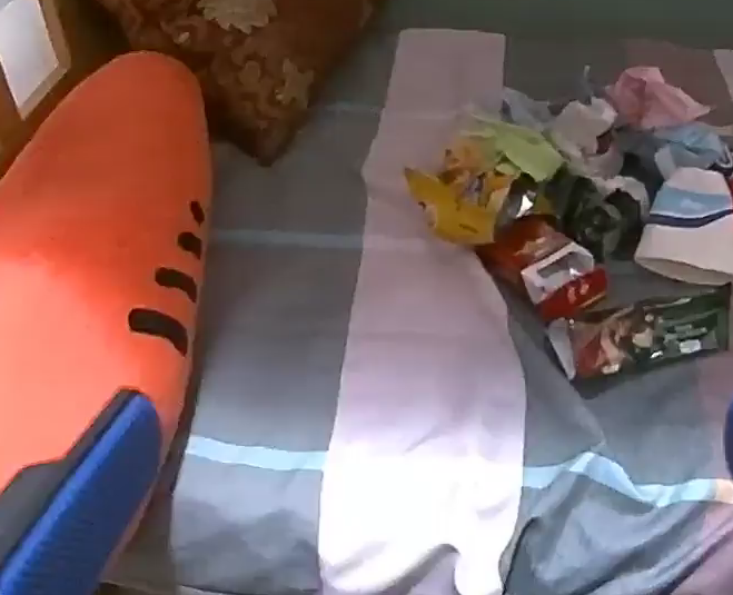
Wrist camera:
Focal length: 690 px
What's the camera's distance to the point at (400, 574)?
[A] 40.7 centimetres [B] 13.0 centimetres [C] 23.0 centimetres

[A] 40.7 centimetres

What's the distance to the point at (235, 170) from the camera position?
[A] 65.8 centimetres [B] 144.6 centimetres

[A] 65.8 centimetres

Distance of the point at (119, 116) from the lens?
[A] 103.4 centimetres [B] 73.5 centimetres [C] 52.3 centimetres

[C] 52.3 centimetres

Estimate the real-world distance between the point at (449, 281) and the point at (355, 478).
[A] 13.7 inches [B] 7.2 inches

[B] 7.2 inches

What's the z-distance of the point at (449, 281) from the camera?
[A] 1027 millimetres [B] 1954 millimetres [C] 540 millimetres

[C] 540 millimetres

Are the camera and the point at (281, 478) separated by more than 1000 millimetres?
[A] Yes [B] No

[B] No

